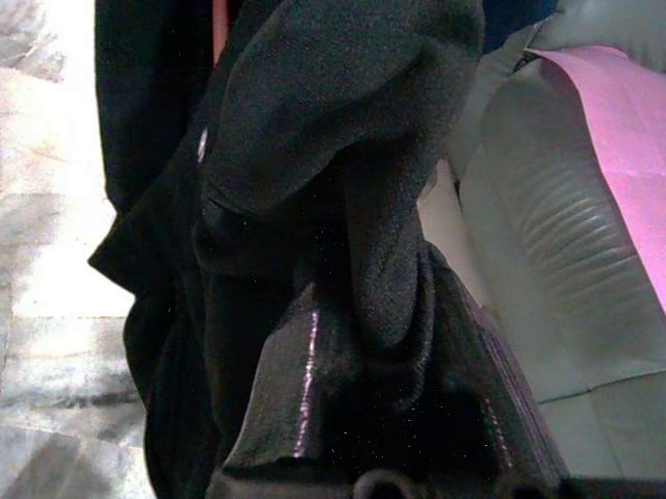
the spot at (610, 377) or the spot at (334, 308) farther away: The spot at (610, 377)
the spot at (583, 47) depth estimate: 74.9 cm
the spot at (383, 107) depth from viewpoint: 6.4 cm
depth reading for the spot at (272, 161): 7.1 cm
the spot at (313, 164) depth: 6.8 cm
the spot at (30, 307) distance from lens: 75.7 cm
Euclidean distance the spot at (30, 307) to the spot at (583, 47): 109.5 cm
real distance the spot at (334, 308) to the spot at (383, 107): 3.1 cm
